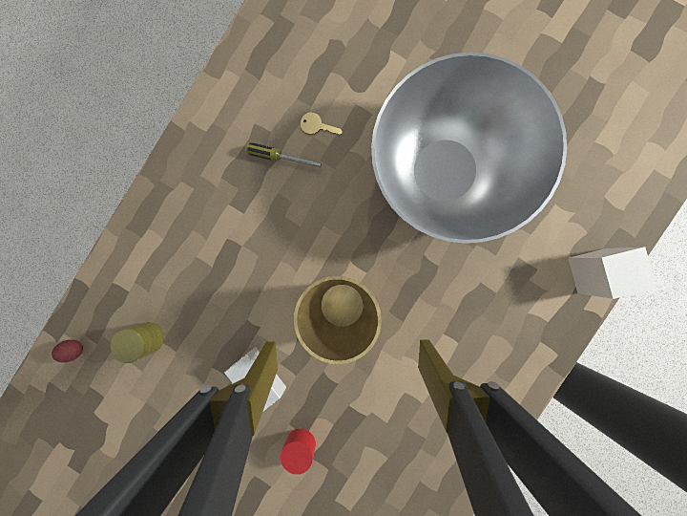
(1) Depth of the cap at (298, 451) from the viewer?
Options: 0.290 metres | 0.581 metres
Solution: 0.290 metres
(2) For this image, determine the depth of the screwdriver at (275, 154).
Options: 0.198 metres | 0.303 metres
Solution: 0.303 metres
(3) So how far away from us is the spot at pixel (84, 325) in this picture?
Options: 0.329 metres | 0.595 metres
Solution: 0.329 metres
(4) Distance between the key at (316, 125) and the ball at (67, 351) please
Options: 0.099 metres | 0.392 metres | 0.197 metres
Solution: 0.392 metres
